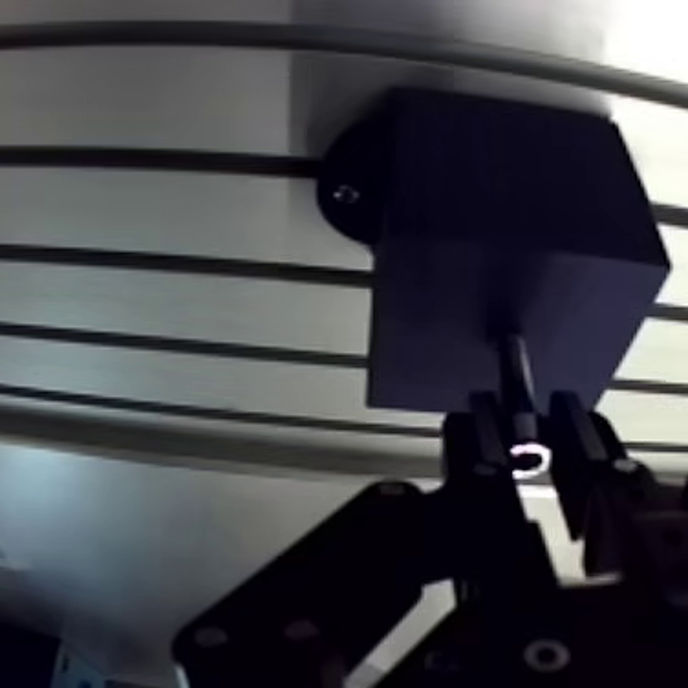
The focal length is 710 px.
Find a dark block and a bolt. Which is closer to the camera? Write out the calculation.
Dark block: pixel (520, 247), depth ≈ 17.0 cm
Bolt: pixel (344, 194), depth ≈ 23.2 cm
Compare the depths: 17.0 < 23.2
Closer: dark block
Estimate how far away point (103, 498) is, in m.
0.39
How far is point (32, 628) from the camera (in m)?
0.61
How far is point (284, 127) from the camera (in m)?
0.23
